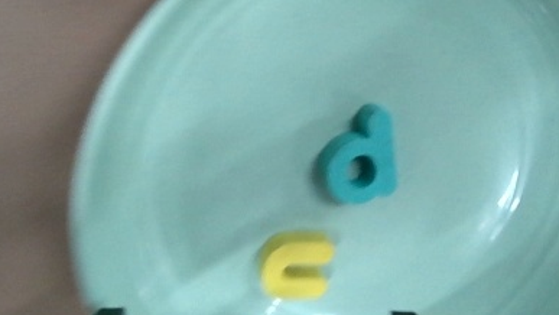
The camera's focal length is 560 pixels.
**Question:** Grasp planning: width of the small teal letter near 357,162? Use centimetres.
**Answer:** 2.5cm

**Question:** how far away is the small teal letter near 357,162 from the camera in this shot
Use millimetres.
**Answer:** 190mm

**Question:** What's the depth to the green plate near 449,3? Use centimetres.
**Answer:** 18.0cm

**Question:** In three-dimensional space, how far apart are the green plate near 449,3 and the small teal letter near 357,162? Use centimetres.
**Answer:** 6.0cm

